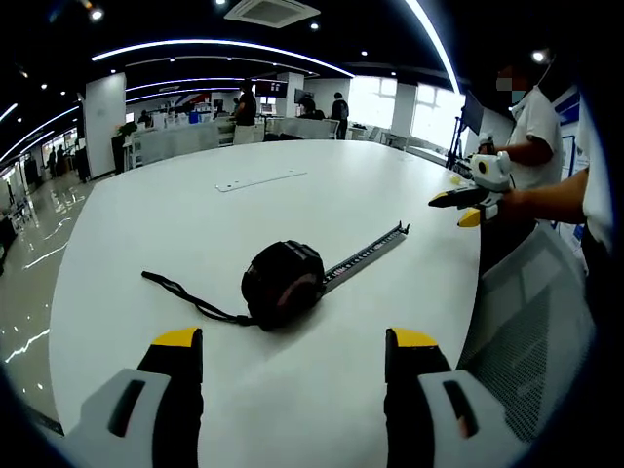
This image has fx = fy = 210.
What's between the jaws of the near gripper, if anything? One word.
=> Nothing
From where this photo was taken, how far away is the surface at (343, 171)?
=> roughly 73.4 centimeters
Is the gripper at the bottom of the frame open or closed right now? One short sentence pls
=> The gripper is open.
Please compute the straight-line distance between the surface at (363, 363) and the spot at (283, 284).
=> roughly 11.9 centimeters
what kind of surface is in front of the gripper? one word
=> Table
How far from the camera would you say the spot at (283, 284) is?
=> roughly 17.3 centimeters
